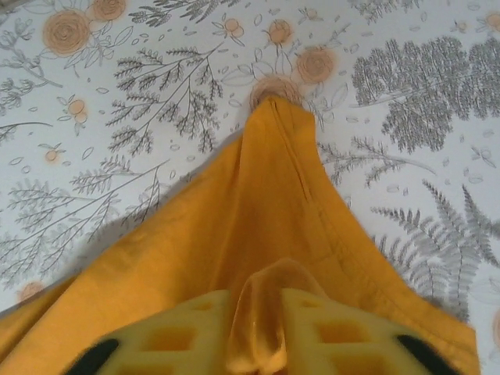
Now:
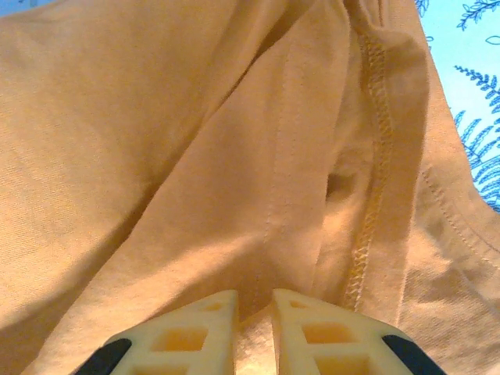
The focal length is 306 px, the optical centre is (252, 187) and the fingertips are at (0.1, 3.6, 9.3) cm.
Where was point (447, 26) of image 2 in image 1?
[357, 188]
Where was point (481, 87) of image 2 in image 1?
[394, 219]
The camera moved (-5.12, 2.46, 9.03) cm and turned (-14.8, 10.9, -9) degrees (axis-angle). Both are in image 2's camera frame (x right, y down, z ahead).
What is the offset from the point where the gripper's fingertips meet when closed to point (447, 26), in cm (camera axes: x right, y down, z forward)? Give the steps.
Same point in image 1: (357, 188)
Lens distortion: small
With the camera's turn undone = (357, 188) rotated by (14.8, -10.9, 9) degrees = (302, 121)
Disparity in x = 302 - 447 = -145 px
Pixels from centre = 302 - 252 = 50 px
Depth = (focal length * move right - pixels from centre * move ahead) / disparity = (306 * (-5.12) - 50 * 9.03) / (-145) = (-1566.72 - 451.5) / (-145) = -2018.22 / (-145) = 13.9 cm
Right of the camera: about 9.0 cm
Down from the camera: about -7.4 cm
Offset = (right, down, depth) - fingertips = (9.0, -7.4, 13.9) - (0.1, 3.6, 9.3) = (8.9, -11.0, 4.6) cm
If I closed now, would that point be between the fingertips? no
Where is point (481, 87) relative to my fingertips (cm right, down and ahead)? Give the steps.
Same point in image 1: (394, 219)
Lens distortion: small
With the camera's turn undone = (394, 219) rotated by (14.8, -10.9, 9) degrees = (328, 156)
Disparity in x = 328 - 481 = -153 px
Pixels from centre = 328 - 252 = 76 px
Depth = (focal length * move right - pixels from centre * move ahead) / disparity = (306 * (-5.12) - 76 * 9.03) / (-153) = (-1566.72 - 686.28) / (-153) = -2253 / (-153) = 14.7 cm
Right of the camera: about 11.2 cm
Down from the camera: about -4.9 cm
Offset = (right, down, depth) - fingertips = (11.2, -4.9, 14.7) - (0.1, 3.6, 9.3) = (11.1, -8.5, 5.4) cm
If I closed now, would that point be between the fingertips? no
